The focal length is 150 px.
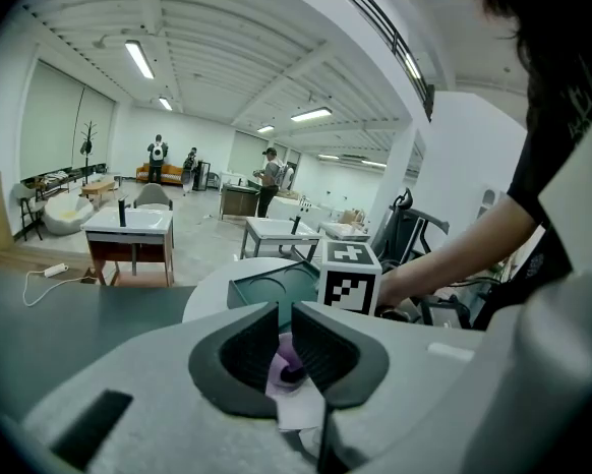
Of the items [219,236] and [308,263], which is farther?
[219,236]

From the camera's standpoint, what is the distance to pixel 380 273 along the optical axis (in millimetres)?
149

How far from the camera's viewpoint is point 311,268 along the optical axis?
448mm

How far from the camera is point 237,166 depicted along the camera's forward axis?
4.636 meters

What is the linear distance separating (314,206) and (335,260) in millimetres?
4610

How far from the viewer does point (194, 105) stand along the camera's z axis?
3.114m

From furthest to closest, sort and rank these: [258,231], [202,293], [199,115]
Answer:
[199,115], [258,231], [202,293]

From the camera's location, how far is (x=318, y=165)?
4703mm

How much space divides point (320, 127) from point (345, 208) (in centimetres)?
258.9

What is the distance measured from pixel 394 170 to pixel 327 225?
51.33 inches

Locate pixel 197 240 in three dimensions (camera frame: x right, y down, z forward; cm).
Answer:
(-150.5, 7.0, 210.7)

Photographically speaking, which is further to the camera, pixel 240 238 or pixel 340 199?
pixel 340 199

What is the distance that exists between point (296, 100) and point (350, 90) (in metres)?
1.269

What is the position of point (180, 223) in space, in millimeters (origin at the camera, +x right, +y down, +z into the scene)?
(-2100, -228, 2374)

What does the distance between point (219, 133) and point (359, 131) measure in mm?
4311

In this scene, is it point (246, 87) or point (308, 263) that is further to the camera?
point (246, 87)

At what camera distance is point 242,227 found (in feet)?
10.031

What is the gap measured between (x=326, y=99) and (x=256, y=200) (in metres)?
2.524

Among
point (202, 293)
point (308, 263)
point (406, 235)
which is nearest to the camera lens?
point (202, 293)

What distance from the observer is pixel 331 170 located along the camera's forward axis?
4.736 metres

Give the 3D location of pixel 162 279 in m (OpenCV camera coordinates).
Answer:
(-1.253, 0.421, 1.144)

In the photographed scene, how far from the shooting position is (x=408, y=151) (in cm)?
179.5

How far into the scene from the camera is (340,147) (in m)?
4.394
